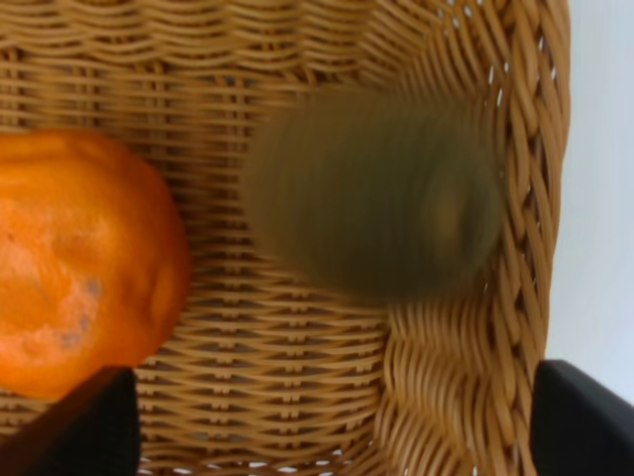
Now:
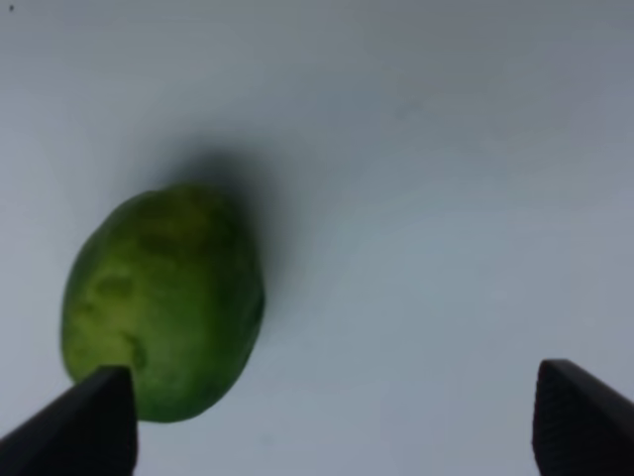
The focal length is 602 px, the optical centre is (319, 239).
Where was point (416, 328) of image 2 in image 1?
out of view
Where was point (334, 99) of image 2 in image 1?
out of view
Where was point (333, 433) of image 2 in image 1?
out of view
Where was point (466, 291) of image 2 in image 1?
out of view
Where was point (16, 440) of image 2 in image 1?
on the gripper
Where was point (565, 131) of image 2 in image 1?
out of view
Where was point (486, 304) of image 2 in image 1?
out of view
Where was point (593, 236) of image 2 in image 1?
out of view
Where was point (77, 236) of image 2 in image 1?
out of view
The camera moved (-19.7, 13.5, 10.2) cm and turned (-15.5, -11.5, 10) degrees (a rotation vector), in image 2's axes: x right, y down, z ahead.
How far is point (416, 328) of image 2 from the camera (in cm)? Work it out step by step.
Match in image 1: out of view, so can't triangulate
Estimated depth ≈ 23.0 cm
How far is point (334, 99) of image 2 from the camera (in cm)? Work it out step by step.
Match in image 1: out of view, so can't triangulate
Estimated depth ≈ 20.1 cm
